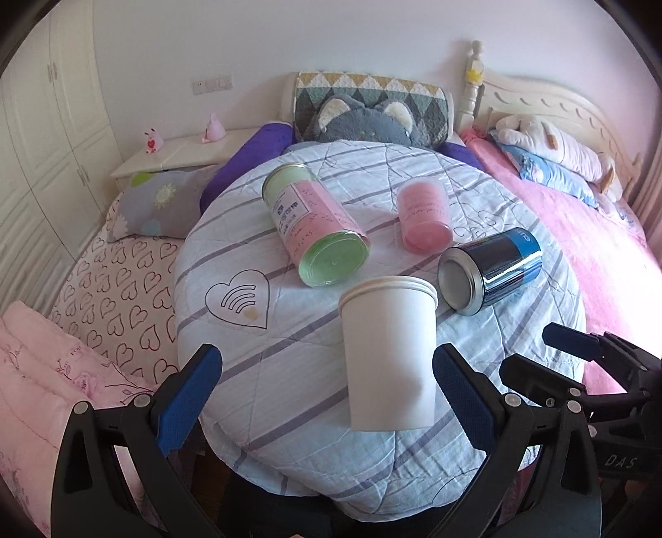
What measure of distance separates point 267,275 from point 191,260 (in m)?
0.097

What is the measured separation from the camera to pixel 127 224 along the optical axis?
2.894 ft

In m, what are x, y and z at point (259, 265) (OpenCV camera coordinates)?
(-0.066, -0.007, 0.250)

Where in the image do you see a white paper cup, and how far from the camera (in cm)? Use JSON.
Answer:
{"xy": [389, 352], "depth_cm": 14.0}

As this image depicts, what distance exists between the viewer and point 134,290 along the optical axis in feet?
2.435

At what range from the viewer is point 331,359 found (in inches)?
7.49

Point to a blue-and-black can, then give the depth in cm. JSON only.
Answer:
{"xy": [492, 269], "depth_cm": 18.1}

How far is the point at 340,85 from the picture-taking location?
858 mm

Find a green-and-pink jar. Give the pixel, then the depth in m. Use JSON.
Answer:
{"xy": [314, 228], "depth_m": 0.199}

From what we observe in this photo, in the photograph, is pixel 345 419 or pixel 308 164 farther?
pixel 308 164

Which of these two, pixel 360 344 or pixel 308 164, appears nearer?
pixel 360 344

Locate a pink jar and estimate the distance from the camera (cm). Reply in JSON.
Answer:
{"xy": [421, 215], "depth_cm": 23.6}

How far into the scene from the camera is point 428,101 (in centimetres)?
83.7

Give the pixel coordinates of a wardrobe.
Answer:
[49,145]

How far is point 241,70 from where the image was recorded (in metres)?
0.931

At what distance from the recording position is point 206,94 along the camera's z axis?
3.360ft

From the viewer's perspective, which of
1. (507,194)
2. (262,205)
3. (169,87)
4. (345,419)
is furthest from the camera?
(169,87)

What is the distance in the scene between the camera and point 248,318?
0.211 m

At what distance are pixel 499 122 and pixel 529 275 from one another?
1135 mm

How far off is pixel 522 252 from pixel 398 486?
0.227 m

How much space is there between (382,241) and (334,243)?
9.7 centimetres

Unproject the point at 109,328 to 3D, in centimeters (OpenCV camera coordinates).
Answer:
(-75.2, 19.5, 63.8)
